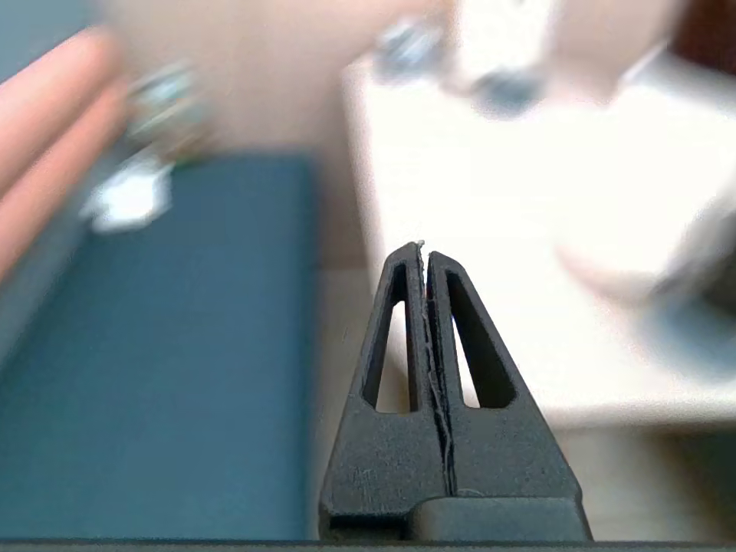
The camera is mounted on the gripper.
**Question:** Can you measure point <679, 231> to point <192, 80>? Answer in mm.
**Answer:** Roughly 1243 millimeters.

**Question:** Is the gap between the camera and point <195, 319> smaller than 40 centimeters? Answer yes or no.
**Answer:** No

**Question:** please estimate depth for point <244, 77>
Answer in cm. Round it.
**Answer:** Approximately 137 centimeters.

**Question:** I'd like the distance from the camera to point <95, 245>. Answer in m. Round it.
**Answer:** 1.07 meters, roughly.

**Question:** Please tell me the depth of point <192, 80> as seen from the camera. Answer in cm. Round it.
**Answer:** Its depth is about 136 centimeters.

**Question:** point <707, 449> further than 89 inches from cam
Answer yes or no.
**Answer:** No

